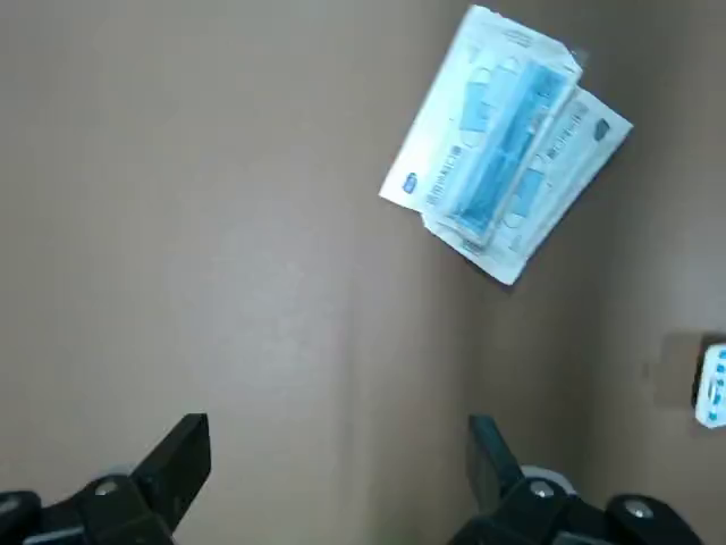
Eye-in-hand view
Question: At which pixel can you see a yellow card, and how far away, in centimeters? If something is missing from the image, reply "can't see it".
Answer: can't see it

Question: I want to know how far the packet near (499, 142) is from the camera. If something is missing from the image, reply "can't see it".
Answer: 52.3 cm.

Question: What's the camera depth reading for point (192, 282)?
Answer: 58.4 cm.

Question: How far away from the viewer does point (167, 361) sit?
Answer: 60.5 cm.

